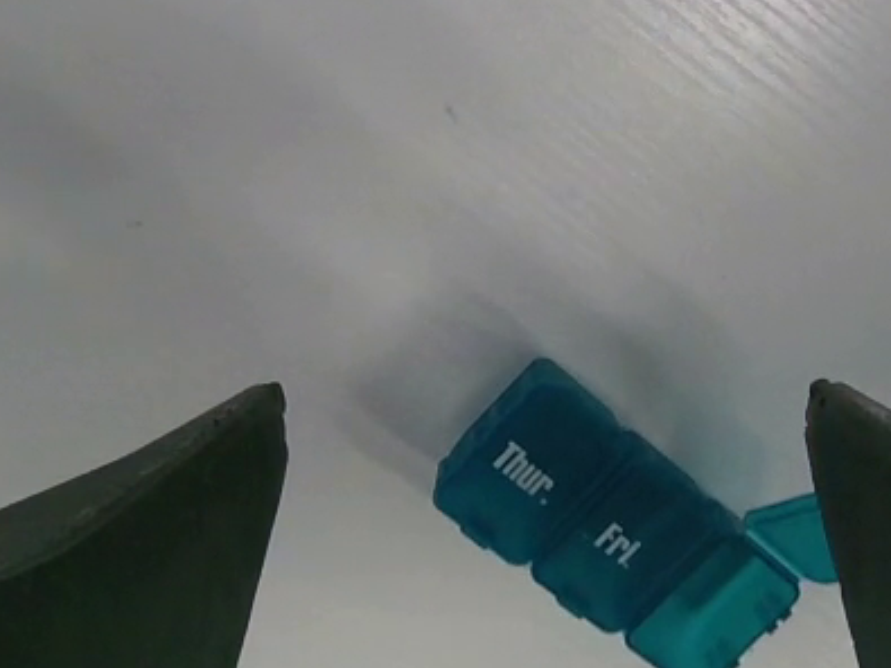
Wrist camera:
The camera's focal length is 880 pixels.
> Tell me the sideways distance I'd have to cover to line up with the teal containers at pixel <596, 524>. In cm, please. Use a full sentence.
To be in line with the teal containers at pixel <596, 524>, the fingertips should slide 1.1 cm to the right.
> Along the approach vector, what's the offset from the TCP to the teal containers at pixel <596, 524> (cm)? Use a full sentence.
The approach-axis offset between the TCP and the teal containers at pixel <596, 524> is 0.6 cm.
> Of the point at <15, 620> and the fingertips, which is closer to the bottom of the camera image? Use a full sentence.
The point at <15, 620> is closer to the bottom edge than the fingertips.
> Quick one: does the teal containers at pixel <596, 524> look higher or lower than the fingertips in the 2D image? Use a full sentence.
In the 2D image, the teal containers at pixel <596, 524> appears lower than the fingertips.
